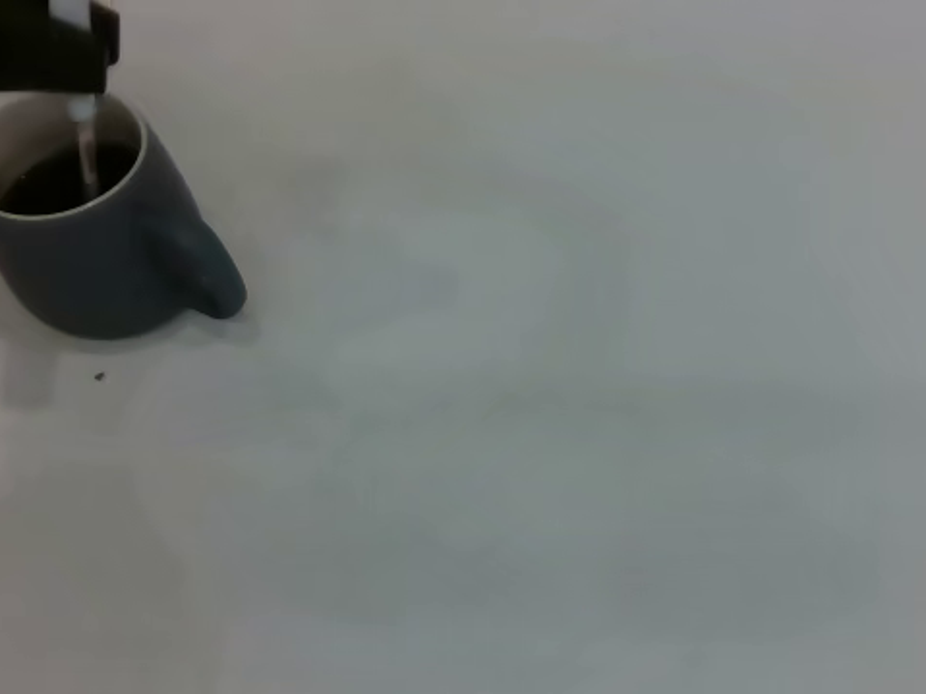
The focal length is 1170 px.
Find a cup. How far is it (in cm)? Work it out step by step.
Location: (111, 267)
Edge pixels: (7, 278), (180, 174)
Span in the image = √((180 - 7)² + (278 - 174)²) = 202 px
Real span ≈ 9.4 cm
Depth = focal length × real span / span in the image = 1170 × 9.4 / 202 = 54.4 cm
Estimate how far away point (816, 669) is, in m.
0.50
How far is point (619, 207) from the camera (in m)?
0.62
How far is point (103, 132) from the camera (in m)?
0.56
